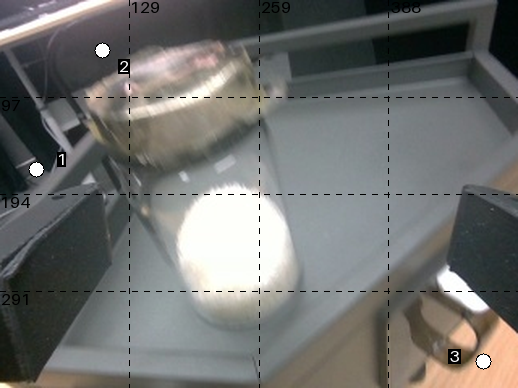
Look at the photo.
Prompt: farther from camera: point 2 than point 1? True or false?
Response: False

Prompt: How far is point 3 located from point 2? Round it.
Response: 1.92 m

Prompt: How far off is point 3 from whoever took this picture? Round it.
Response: 0.21 m

